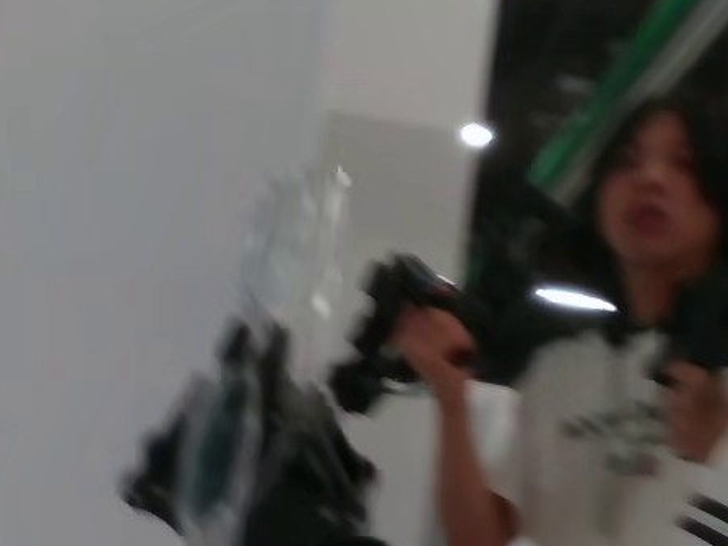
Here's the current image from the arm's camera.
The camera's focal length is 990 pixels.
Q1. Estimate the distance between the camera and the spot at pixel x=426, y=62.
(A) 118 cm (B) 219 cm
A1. (B) 219 cm

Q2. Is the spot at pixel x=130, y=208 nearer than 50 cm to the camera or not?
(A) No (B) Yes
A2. (A) No

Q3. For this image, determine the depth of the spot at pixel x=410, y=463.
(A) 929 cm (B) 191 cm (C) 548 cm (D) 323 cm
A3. (B) 191 cm

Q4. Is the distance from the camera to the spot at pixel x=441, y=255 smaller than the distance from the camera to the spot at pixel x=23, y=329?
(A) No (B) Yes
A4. (A) No

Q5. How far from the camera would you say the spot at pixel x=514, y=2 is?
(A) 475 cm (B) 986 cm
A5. (A) 475 cm

